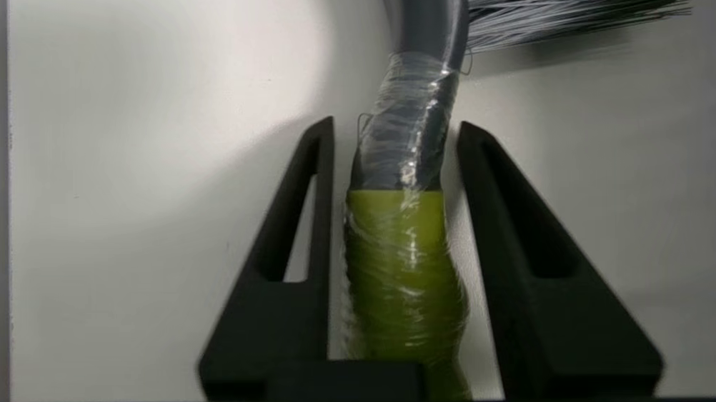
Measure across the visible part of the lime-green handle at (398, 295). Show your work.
True span ≈ 2.3 cm
Endpoints: (351, 297), (465, 293)
Span in pixels = √((465 − 351)² + (297 − 293)²) = 114 px
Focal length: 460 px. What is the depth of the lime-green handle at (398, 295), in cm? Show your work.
Distance from the camera = focal length × true span ÷ span in pixels = 460 × 2.3 ÷ 114 = 9.3 cm
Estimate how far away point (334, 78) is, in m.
0.130
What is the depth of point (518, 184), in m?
0.094
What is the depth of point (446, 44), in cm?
10.1
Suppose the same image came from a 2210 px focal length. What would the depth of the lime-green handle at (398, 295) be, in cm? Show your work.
Distance from the camera = focal length × true span ÷ span in pixels = 2210 × 2.3 ÷ 114 = 44.6 cm
